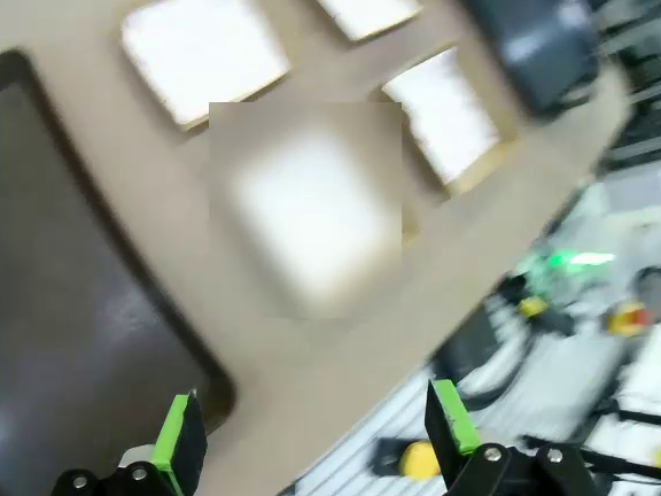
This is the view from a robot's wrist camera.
* **pixel 560,161 distance from viewpoint:** 53.2 cm.
* **pixel 294,343 distance from viewpoint:** 37.4 cm.
* **pixel 428,297 distance from viewpoint:** 43.2 cm.
* **pixel 56,214 distance from viewpoint:** 29.8 cm.
* **pixel 398,245 distance from viewpoint:** 42.1 cm.
